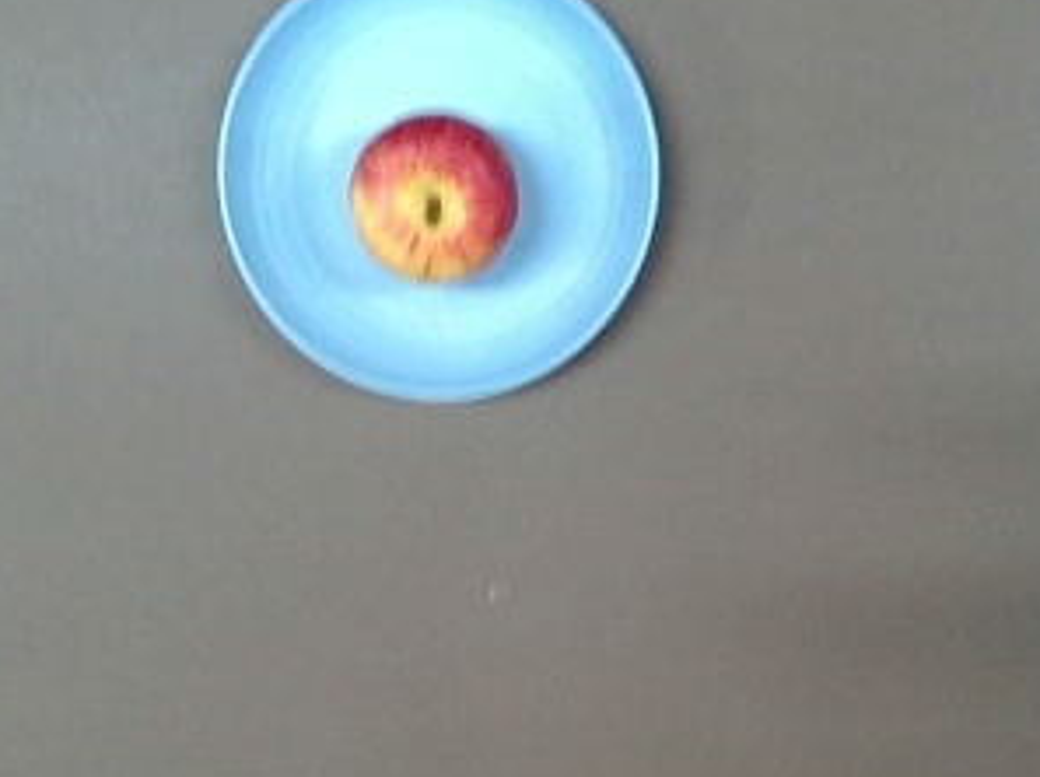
If a lidar swept both from the same distance, which of the blue plate at 418,29 or the apple would it hit with more beams?
1: the apple
2: the blue plate
=> 2
Claim one: the apple is longer than the blue plate at 418,29. Claim two: the apple is shorter than the blue plate at 418,29. Which one can be accepted, claim two or claim one?
1: claim two
2: claim one
=> 1
